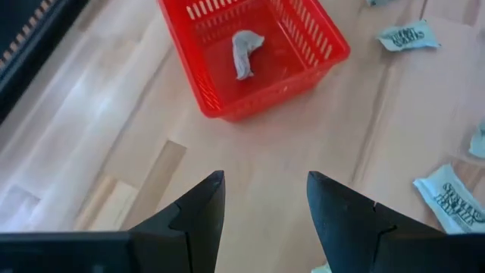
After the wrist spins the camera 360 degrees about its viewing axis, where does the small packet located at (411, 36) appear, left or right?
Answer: right
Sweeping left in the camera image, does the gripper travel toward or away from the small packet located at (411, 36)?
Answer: away from
